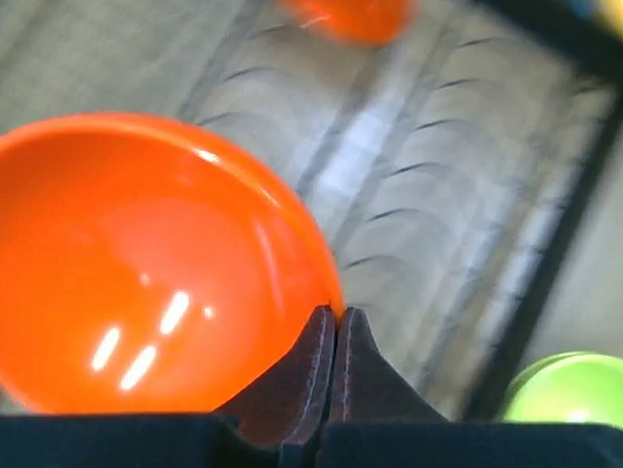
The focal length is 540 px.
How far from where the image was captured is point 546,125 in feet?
1.30

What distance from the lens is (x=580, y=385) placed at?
326mm

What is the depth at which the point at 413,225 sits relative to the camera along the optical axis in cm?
37.9

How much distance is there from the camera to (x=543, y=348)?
372mm

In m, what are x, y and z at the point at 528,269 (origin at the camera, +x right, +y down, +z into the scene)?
(0.157, 0.025, 0.379)

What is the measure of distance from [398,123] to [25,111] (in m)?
0.25

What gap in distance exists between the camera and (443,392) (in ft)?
1.19

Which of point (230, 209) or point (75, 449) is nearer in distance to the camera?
point (75, 449)

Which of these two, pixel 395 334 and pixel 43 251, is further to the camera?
pixel 395 334

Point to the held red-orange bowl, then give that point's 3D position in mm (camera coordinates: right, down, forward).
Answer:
(125,259), at (-57, 8, 174)

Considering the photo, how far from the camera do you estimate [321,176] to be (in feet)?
1.25

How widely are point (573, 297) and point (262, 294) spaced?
295 mm

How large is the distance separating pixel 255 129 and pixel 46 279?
23.5 centimetres

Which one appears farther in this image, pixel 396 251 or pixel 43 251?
pixel 396 251

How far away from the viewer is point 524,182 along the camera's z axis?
0.39 m

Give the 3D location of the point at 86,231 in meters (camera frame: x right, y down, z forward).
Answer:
(-0.067, -0.001, 0.168)

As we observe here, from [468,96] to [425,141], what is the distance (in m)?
0.05

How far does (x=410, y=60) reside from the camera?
397mm
